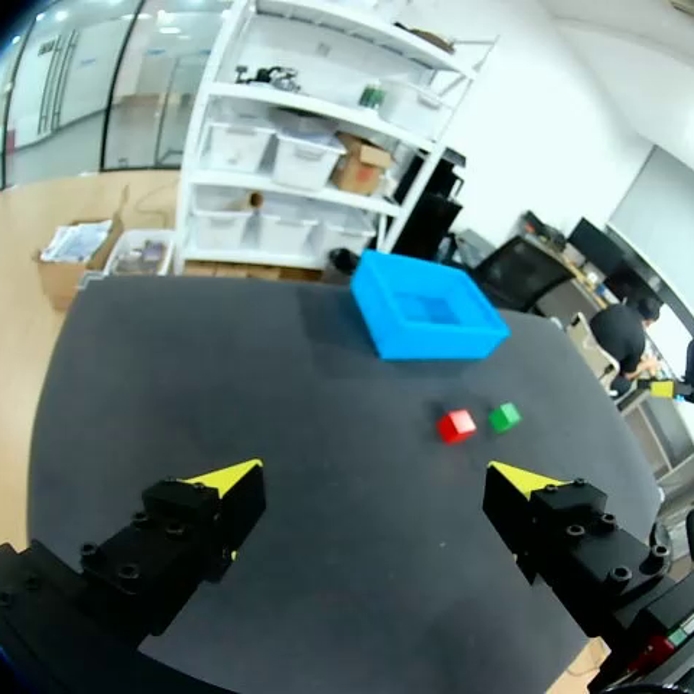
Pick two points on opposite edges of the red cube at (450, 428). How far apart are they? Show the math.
Physical size ≈ 4.5 cm
Edges: (438, 434), (471, 419)
Size in the image = √((471 − 438)² + (434 − 419)²) = 36 px
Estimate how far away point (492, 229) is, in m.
2.341
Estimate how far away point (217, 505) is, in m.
0.073
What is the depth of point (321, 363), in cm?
36.2
